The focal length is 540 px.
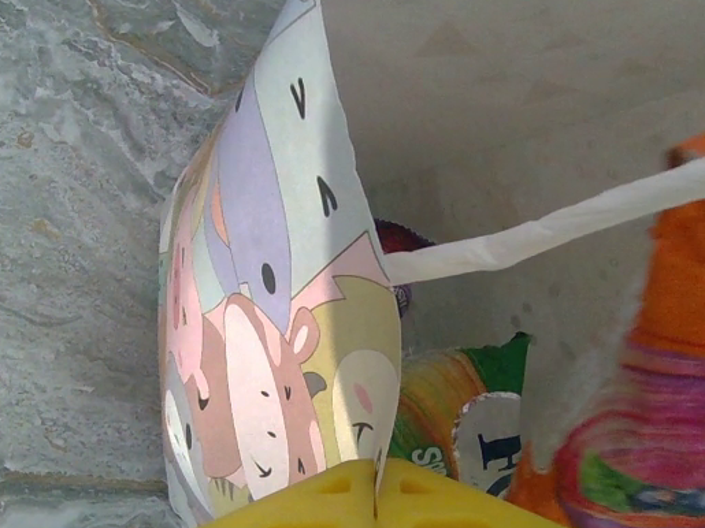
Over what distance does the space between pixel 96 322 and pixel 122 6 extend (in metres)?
0.183

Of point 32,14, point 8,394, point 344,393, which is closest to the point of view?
point 344,393

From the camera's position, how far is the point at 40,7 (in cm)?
29.6

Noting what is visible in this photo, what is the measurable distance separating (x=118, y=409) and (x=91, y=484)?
41 millimetres

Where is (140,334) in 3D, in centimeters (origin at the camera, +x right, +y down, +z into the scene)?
(-11.9, 4.0, 30.3)

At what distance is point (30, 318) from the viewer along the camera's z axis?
27.8 cm

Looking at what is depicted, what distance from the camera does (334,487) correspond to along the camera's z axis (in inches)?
3.08

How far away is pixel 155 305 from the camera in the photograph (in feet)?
1.011

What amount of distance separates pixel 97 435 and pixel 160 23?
0.240 metres

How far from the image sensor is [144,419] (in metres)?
0.298

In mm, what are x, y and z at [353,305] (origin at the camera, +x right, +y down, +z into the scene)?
(0, 7, 94)

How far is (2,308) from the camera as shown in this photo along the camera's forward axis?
0.893 feet

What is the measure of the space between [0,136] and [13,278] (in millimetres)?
74

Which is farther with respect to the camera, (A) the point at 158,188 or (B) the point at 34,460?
(A) the point at 158,188

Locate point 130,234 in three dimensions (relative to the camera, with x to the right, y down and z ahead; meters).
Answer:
(-0.125, -0.016, 0.306)

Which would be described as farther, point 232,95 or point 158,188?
point 232,95

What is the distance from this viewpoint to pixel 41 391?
0.906 feet

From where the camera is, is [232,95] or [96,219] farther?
[232,95]

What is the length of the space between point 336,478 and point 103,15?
0.321m

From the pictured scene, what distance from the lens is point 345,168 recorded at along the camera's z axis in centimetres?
9.5

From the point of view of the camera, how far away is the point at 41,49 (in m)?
0.294

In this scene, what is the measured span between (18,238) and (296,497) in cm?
26.7

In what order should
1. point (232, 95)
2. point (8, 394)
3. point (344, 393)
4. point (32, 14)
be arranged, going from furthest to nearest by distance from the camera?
1. point (232, 95)
2. point (32, 14)
3. point (8, 394)
4. point (344, 393)
